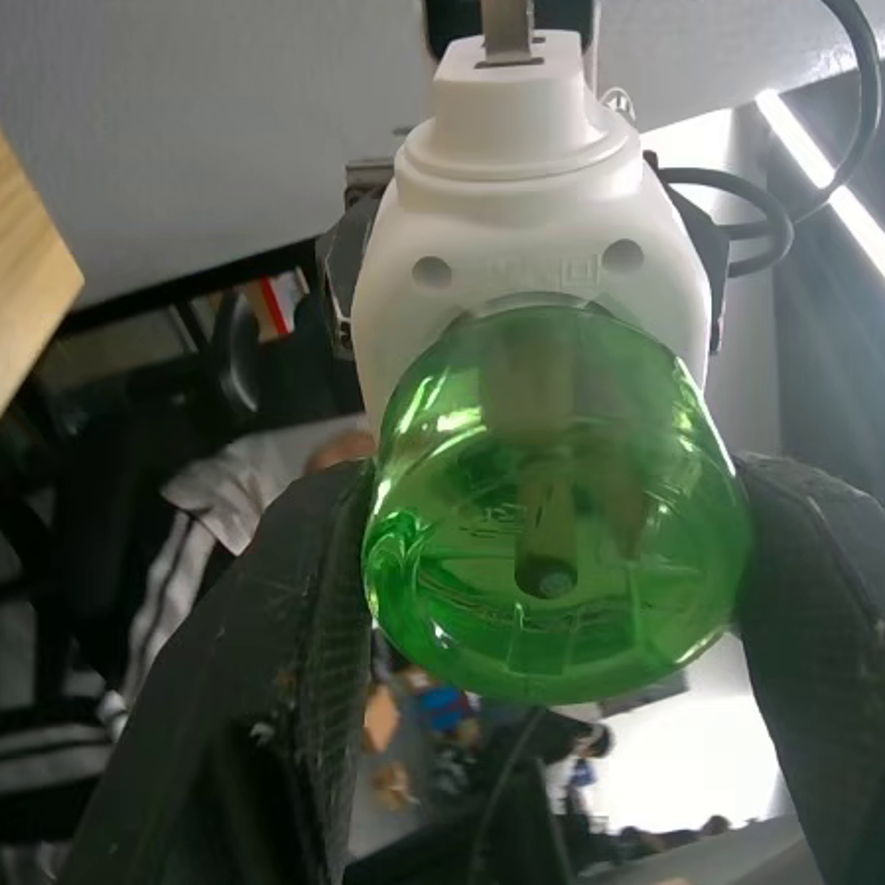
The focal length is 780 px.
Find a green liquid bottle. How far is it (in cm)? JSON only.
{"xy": [558, 531], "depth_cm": 8.0}
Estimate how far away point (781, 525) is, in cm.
7.9
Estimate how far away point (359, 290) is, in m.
0.105
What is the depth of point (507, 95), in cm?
9.2
